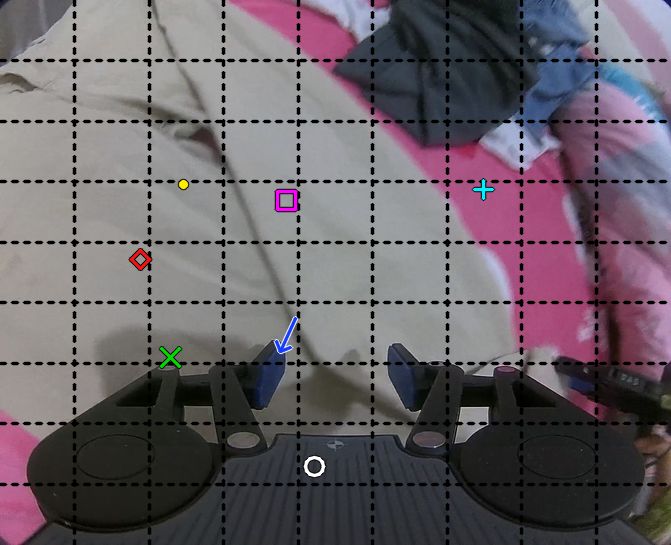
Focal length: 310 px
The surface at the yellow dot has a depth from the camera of 181 mm.
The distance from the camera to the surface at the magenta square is 211 mm.
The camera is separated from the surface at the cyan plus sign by 327 mm.
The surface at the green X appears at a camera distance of 161 mm.
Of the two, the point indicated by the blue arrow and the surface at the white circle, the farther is the point indicated by the blue arrow.
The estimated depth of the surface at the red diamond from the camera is 164 mm.
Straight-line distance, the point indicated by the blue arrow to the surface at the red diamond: 109 mm.
